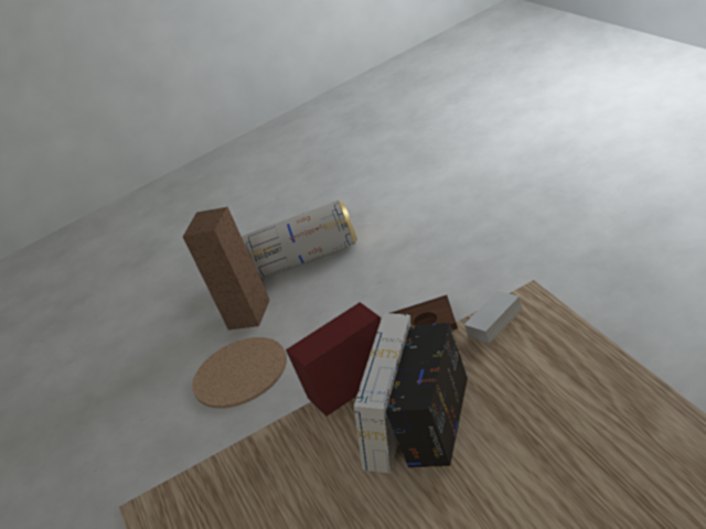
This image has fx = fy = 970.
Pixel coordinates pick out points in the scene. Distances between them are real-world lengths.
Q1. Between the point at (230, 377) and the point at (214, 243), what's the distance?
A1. ~13.5 centimetres.

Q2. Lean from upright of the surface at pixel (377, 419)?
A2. ~0°.

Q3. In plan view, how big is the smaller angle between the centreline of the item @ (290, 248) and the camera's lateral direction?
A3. ~10°.

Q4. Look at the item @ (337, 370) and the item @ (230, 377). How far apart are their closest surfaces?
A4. ~5.2 centimetres.

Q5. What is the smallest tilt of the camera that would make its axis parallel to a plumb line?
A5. ~58°.

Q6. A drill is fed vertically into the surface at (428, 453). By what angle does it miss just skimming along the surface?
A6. ~0°.

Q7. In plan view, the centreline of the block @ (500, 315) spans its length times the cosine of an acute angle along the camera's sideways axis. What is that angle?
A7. ~47°.

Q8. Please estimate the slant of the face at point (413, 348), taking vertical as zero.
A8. ~90°.

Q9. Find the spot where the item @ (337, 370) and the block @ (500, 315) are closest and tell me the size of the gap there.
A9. ~7.0 centimetres.

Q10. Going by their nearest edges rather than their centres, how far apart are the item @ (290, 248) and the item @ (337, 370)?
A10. ~18.8 centimetres.

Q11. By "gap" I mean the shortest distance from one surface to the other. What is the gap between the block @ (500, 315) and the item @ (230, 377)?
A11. ~18.5 centimetres.

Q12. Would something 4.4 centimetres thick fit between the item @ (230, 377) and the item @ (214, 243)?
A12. No.

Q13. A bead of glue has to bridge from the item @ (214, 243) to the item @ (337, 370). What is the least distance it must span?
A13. ~14.9 centimetres.

